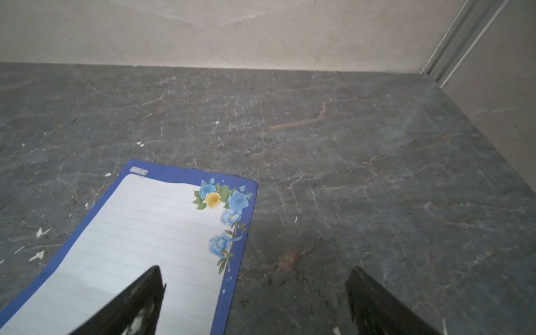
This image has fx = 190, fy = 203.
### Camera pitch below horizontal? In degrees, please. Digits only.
51

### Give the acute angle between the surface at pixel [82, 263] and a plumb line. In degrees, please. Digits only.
89

